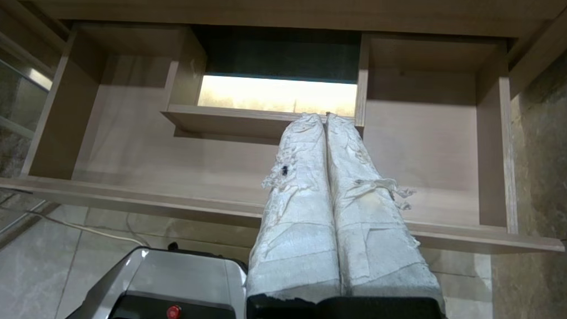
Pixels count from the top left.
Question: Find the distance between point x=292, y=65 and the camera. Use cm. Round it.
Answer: 86 centimetres

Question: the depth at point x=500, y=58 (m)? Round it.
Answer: 0.67 metres

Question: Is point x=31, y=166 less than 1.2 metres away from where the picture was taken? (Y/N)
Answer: Y

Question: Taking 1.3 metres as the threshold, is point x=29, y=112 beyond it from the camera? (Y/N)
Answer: N

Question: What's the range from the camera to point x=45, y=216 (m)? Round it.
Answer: 1.04 metres

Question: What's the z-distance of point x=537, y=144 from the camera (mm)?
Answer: 722 millimetres

